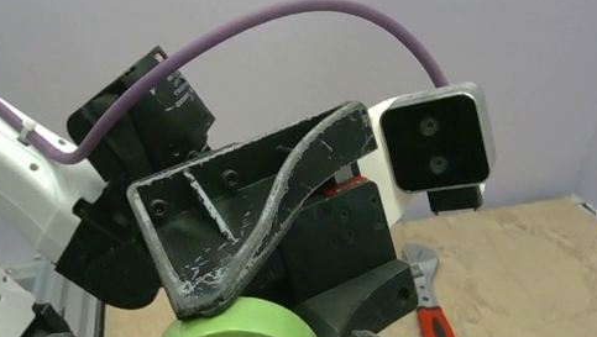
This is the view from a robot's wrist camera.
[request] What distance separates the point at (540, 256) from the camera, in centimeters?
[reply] 75.9cm
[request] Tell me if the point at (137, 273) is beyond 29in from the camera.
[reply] No
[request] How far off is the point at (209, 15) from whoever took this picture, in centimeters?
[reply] 63.8cm
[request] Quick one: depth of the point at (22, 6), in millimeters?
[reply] 575mm
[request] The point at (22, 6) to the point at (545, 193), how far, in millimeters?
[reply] 800mm
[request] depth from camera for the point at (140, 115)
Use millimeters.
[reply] 265mm
